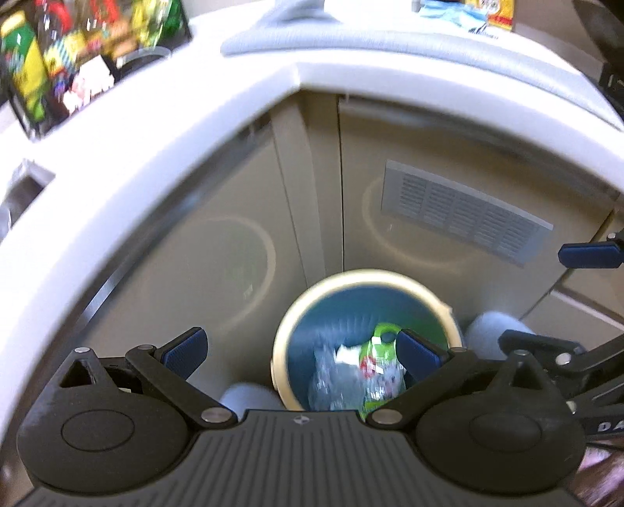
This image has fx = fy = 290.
1. In terms of distance to the camera, which is greater: the spot at (157, 133) or the spot at (305, 394)? Tell me briefly.
Probably the spot at (305, 394).
2. Compute the depth of the spot at (296, 328) in camera coordinates. Tell me briefly.
The camera is 44.0 cm from the spot at (296, 328).
3. Can you tell how far the bin near (287, 332) is from the camera? Tell me briefly.
42.5 cm, roughly.
4. If I'm looking through this camera, how far away is the spot at (361, 304)? Tell me briefly.
Close to 51.4 cm.
5. The spot at (172, 300): less than 30 cm from camera?
Yes
6. distance camera the spot at (167, 40)
Tell me briefly.
I'd estimate 45.4 cm.
7. Kindly provide the distance between the bin near (287, 332) and the spot at (296, 328). Tell me briefly.
It comes to 2.1 cm.
